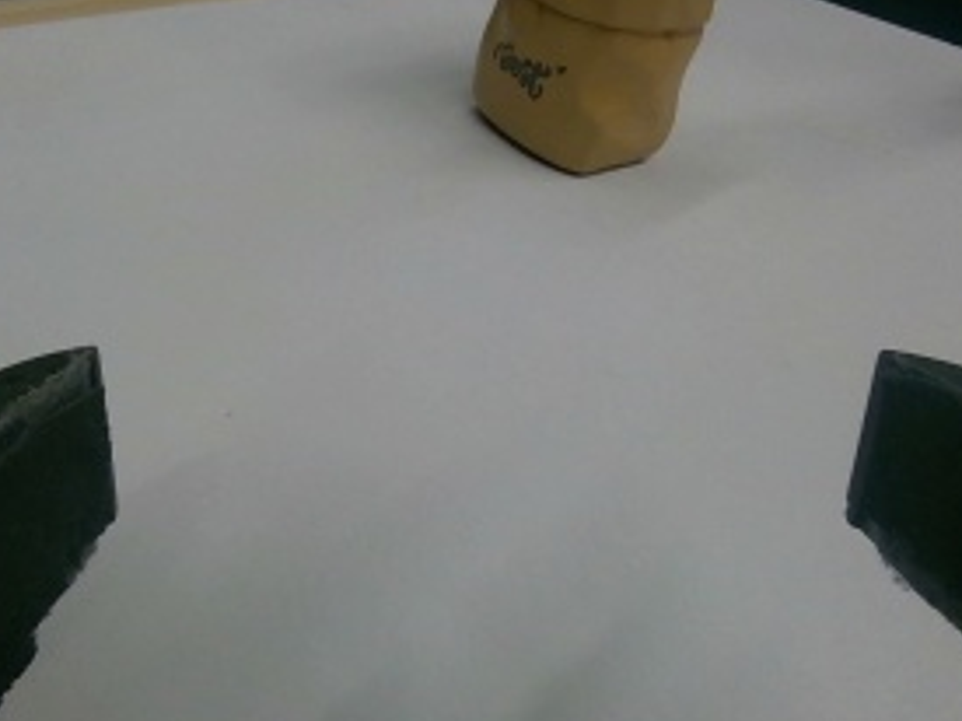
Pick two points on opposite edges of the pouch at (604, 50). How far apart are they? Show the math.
Real size ≈ 7.5 cm
Opposite edges: (495, 12), (680, 77)
Apparent size = sqrt((680 - 495)^2 + (77 - 12)^2) = 196 px
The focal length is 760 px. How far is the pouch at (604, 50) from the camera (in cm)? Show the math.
Depth = focal length * real size / apparent size = 760 * 7.5 / 196 = 29.1 cm
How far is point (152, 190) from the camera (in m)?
0.253
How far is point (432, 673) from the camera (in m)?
0.144
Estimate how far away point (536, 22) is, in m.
0.281
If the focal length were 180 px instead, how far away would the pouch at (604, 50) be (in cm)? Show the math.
Depth = focal length * real size / apparent size = 180 * 7.5 / 196 = 6.9 cm
